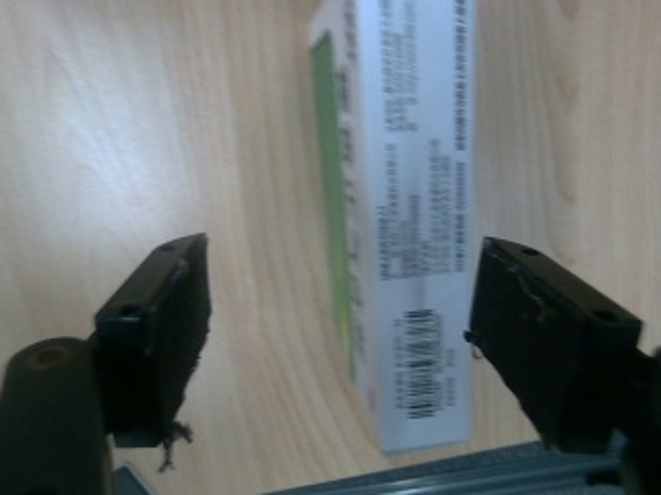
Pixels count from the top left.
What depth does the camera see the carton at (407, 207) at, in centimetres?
11.8cm
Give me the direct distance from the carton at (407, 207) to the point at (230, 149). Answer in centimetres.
10.4cm
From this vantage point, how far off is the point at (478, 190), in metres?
0.216m
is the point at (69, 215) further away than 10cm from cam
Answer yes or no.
yes
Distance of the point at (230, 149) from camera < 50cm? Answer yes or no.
yes
